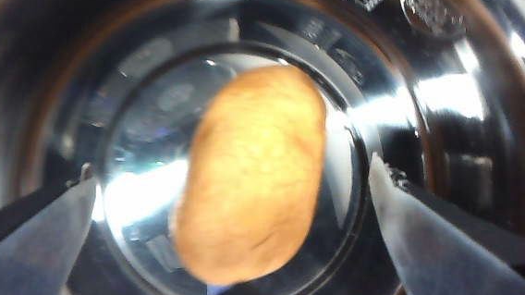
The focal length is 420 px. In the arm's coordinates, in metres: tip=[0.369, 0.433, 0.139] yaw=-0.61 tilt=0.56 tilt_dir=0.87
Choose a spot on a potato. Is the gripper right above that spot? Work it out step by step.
Potato: at (252, 171)
Going straight down, the gripper lands at: (234, 176)
Error right in the picture ≈ 0.006 m
Error up in the picture ≈ 0.002 m
Picture right, in the arm's axes = (cos(yaw), sin(yaw)) = (cos(-0.61), sin(-0.61)) = (0.820, -0.573)
Picture up, in the arm's axes = (-sin(yaw), cos(yaw)) = (0.573, 0.820)
Move = error right × picture right + error up × picture up = 0.006 × (0.820, -0.573) + 0.002 × (0.573, 0.820) = (0.006, -0.002) m
Goal = tip + move = (0.369, 0.433) + (0.006, -0.002) = (0.375, 0.431) m
Distance to move = √(0.006² + (-0.002)²) = 0.006 m
Lined up (within 0.02 m)? 0.006 < 0.02, so yes
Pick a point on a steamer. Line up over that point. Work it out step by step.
Steamer: at (414, 89)
Going straight down, the gripper lands at: (234, 176)
Error right in the picture ≈ 0.078 m
Error up in the picture ≈ 0.037 m
Picture right, in the arm's axes = (cos(yaw), sin(yaw)) = (cos(-0.61), sin(-0.61)) = (0.820, -0.573)
Picture up, in the arm's axes = (-sin(yaw), cos(yaw)) = (0.573, 0.820)
Move = error right × picture right + error up × picture up = 0.078 × (0.820, -0.573) + 0.037 × (0.573, 0.820) = (0.085, -0.014) m
Goal = tip + move = (0.369, 0.433) + (0.085, -0.014) = (0.454, 0.419) m
Distance to move = √(0.085² + (-0.014)²) = 0.086 m
Lined up before the move (within 0.02 m)? 0.086 ≥ 0.02, so no
